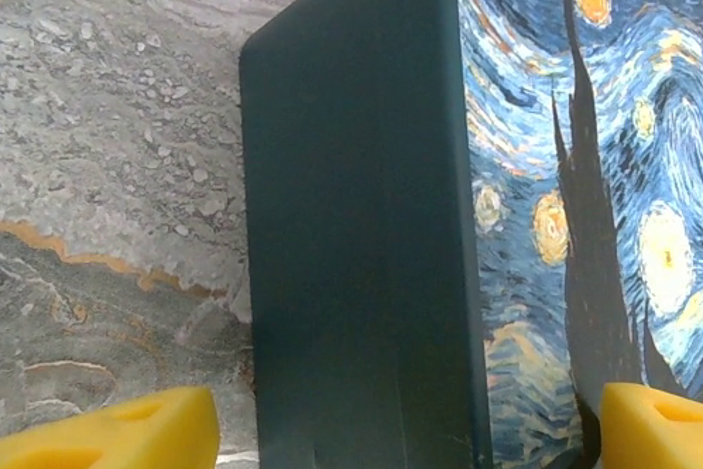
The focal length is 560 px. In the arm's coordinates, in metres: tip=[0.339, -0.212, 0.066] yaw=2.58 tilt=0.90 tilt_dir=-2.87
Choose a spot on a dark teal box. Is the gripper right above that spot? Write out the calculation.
Dark teal box: at (527, 158)
Going straight down, the gripper lands at: (402, 418)
Error right in the image ≈ 0.007 m
Error up in the image ≈ 0.041 m
Image right, in the arm's axes = (cos(yaw), sin(yaw)) = (cos(2.58), sin(2.58)) = (-0.846, 0.533)
Image up, in the arm's axes = (-sin(yaw), cos(yaw)) = (-0.533, -0.846)
Move = error right × image right + error up × image up = 0.007 × (-0.846, 0.533) + 0.041 × (-0.533, -0.846) = (-0.028, -0.031) m
Goal = tip + move = (0.339, -0.212) + (-0.028, -0.031) = (0.311, -0.243) m
Length of the move = √((-0.028)² + (-0.031)²) = 0.042 m
Lined up (within 0.02 m)? 0.042 ≥ 0.02, so no
